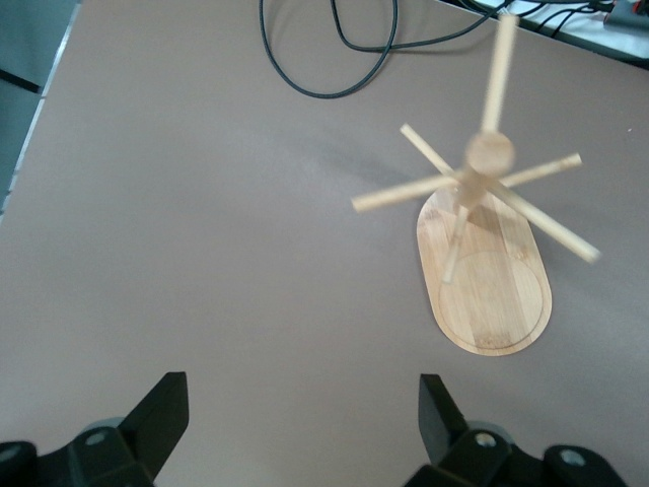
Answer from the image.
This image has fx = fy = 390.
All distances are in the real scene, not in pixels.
Could you work out the distance between the point at column 275, row 312 and the point at column 281, row 447?
Answer:
19.3 cm or so.
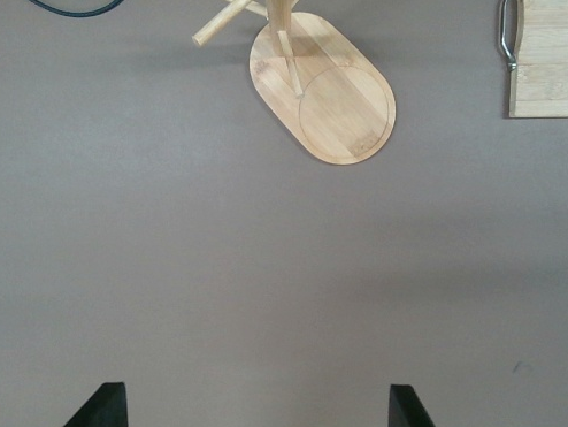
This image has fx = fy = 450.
Could you work out the distance between the point at column 401, row 15 and the point at column 511, row 219?
Answer:
31.5 cm or so.
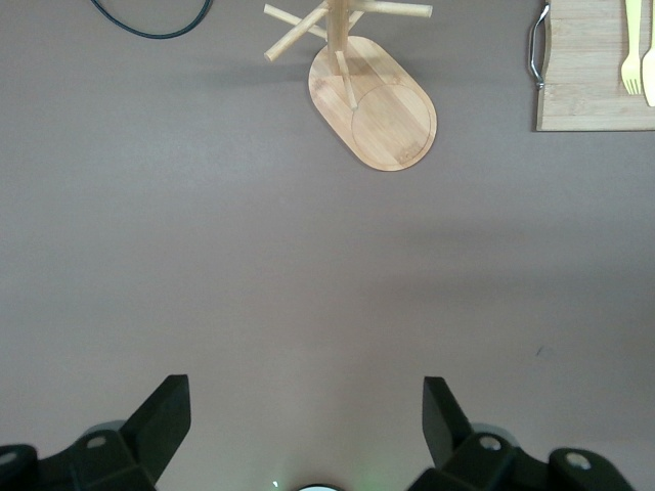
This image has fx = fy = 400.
Could you work out the distance between the point at column 442, row 448 and the point at column 477, row 167?
Answer:
56.4 cm or so.
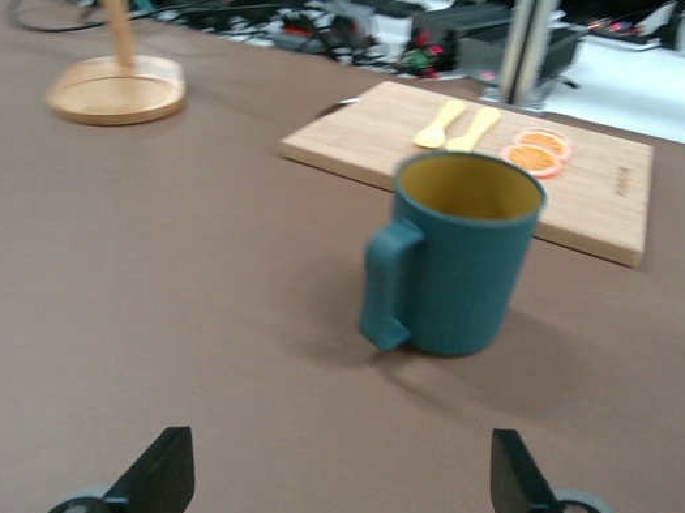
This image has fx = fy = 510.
Could you work out the distance between the point at column 638, row 474 and the point at column 556, row 473?
Answer:
4.2 cm or so.
